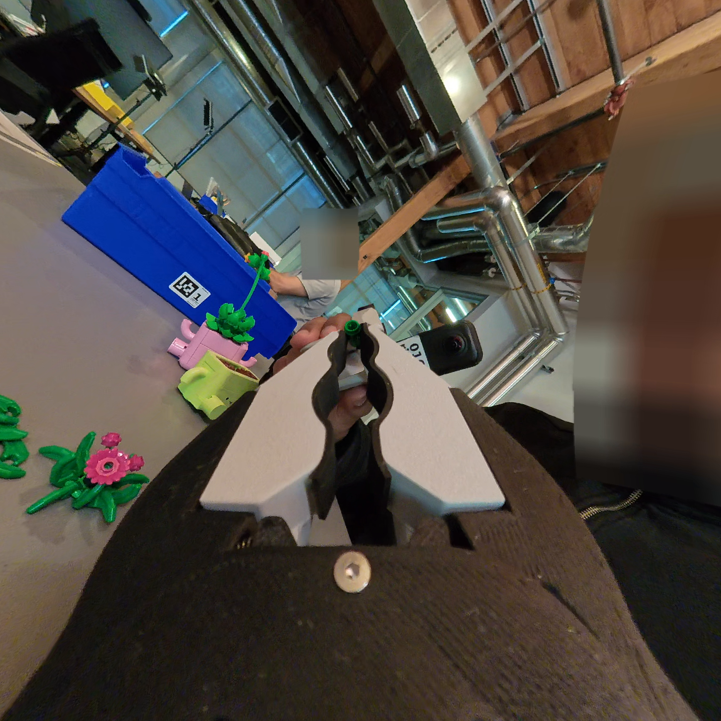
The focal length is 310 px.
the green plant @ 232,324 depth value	0.298 meters
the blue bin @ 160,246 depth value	0.367 meters
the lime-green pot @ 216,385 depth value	0.260 meters
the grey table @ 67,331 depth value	0.208 meters
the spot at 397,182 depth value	3.882 meters
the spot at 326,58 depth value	3.788 meters
